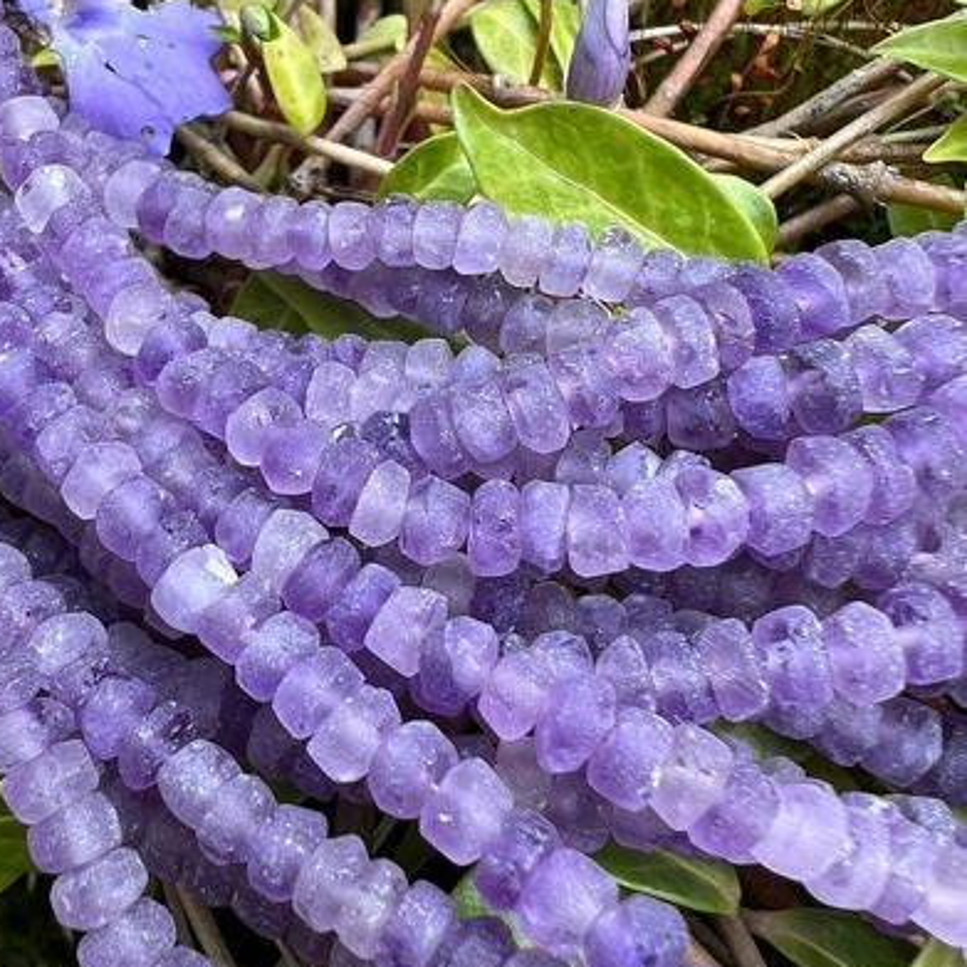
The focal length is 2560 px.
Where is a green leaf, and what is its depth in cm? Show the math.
Location: (599, 176)
Endpoints: (453, 117), (762, 243)
Size in pixels = √((762 - 453)² + (243 - 117)²) = 334 px
True size ≈ 2.0 cm
Depth = focal length × true size / size in pixels = 2560 × 2.0 / 334 = 15.3 cm
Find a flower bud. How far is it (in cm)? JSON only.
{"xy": [602, 38], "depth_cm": 16.0}
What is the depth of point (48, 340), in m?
0.144
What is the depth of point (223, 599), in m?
0.135
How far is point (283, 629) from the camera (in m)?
0.133
